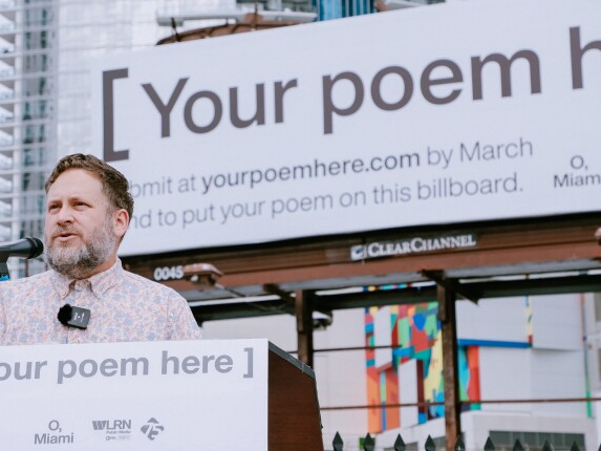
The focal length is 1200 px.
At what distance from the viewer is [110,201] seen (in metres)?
3.78

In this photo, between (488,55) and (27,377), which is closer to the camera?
(27,377)

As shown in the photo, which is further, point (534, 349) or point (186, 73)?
point (534, 349)

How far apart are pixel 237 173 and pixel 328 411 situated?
7325 mm

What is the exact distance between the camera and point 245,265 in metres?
18.6

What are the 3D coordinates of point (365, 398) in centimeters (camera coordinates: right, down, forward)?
(134, 355, 2479)

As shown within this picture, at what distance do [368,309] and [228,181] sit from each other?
8.45 meters

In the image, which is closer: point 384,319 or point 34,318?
point 34,318

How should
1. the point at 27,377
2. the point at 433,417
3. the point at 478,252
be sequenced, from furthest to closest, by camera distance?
the point at 433,417 > the point at 478,252 > the point at 27,377

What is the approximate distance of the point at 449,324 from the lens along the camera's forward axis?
18.0 m

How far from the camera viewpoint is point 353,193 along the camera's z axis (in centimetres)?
1762

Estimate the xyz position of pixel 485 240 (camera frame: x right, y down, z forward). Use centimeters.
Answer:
(264, 22, 1719)

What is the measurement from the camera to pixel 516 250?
55.7 ft

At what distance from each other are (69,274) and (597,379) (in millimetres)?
42762

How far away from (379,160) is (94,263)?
45.9 ft

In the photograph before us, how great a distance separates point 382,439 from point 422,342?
2.68 metres

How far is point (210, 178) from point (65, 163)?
14682 millimetres

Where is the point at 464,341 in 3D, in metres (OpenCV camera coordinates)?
(4.00, 2.83, 29.38)

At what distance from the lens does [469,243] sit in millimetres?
17181

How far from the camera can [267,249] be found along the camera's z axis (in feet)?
60.5

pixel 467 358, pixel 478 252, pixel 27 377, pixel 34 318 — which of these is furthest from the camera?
pixel 467 358

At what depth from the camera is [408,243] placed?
17470 millimetres

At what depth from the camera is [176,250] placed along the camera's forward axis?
61.0 ft
